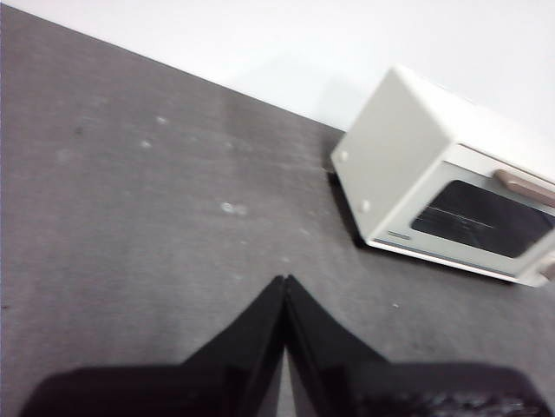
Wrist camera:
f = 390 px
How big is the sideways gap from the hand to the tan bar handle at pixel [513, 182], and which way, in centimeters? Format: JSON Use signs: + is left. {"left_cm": -26.0}
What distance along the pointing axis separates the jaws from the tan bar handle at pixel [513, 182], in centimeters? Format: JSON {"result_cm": 32.7}
